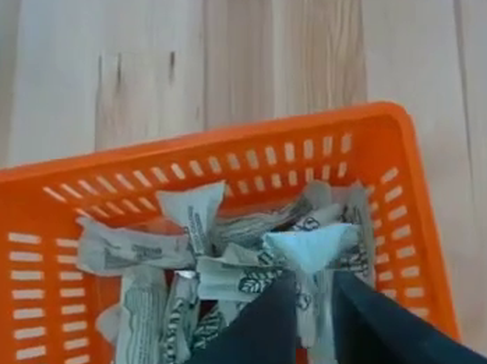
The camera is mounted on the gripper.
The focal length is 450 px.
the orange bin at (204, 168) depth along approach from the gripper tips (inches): 2.5
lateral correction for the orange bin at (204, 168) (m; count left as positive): +0.037
